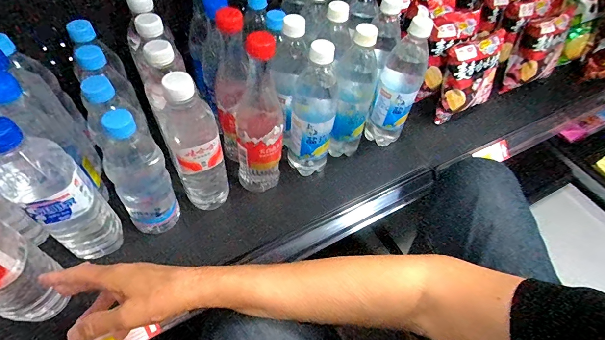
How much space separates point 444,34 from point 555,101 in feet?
1.471

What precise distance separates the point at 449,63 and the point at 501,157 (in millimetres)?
235

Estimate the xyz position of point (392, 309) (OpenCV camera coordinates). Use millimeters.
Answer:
(89, 138, 326)

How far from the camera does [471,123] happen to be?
675 mm

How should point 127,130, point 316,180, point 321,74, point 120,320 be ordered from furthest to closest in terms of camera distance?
point 316,180 → point 321,74 → point 127,130 → point 120,320

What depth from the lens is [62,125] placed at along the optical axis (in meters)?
0.426

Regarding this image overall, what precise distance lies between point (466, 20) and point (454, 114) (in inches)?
6.68

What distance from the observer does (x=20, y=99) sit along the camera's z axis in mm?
343

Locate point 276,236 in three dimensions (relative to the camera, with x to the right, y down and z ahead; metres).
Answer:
(-0.047, 0.122, 0.609)

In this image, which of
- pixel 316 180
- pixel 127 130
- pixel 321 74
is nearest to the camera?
pixel 127 130

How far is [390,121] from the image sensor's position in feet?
1.861

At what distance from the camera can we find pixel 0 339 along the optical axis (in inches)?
15.47

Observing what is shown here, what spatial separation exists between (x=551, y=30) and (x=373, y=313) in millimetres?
605

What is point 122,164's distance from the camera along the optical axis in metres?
0.381

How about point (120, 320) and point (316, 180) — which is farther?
point (316, 180)

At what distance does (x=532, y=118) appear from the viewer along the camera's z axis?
2.714ft

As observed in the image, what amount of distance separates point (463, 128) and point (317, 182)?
33.1 cm

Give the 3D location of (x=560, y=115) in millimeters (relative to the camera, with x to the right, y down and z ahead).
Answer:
(693, -147, 890)

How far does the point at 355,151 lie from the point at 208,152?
0.947 feet

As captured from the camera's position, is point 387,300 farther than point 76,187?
No

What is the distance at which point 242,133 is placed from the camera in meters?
0.452

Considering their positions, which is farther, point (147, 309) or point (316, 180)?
point (316, 180)

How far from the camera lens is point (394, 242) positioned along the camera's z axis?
2.712ft
